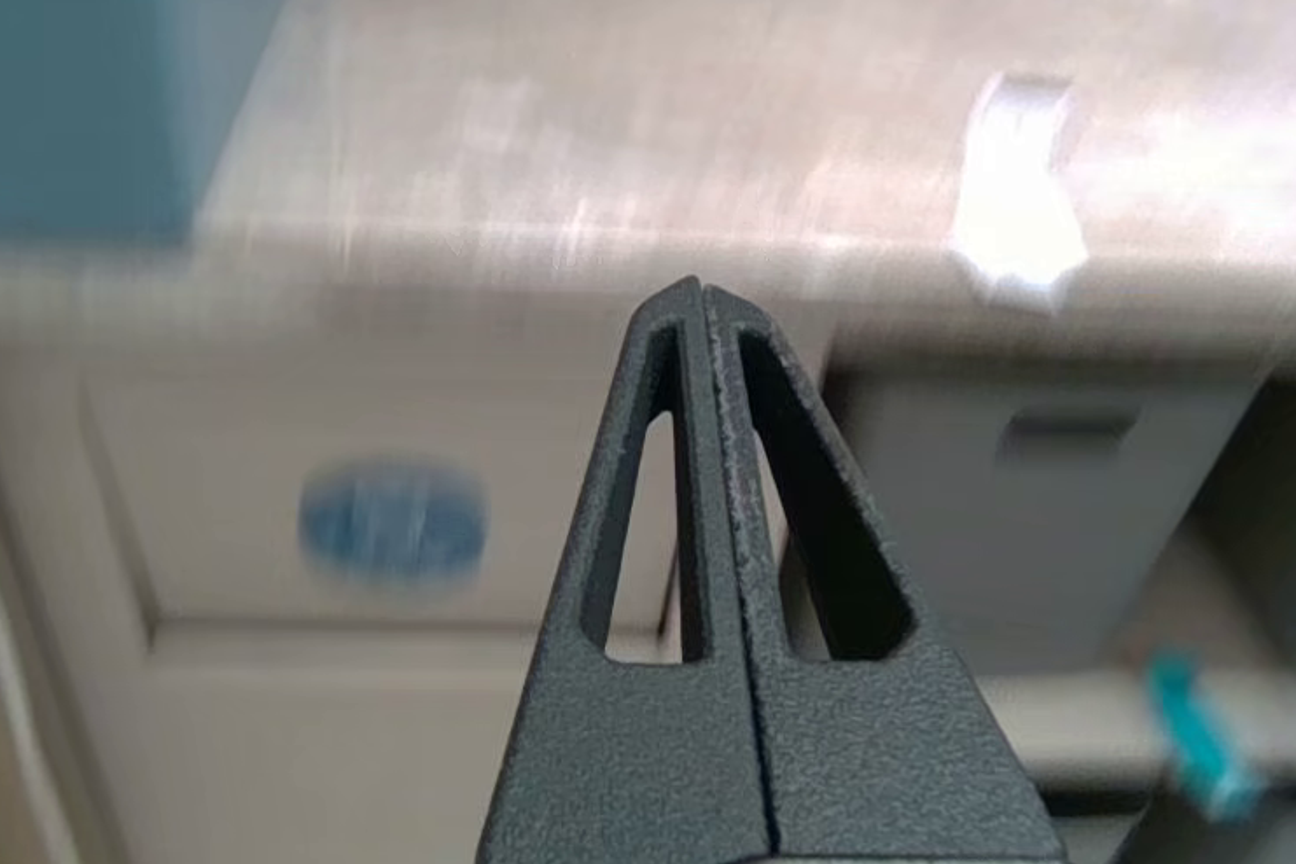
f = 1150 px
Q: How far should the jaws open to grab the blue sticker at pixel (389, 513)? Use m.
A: I'd estimate 0.100m.
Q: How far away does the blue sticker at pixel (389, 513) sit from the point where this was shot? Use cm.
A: About 62.1cm.
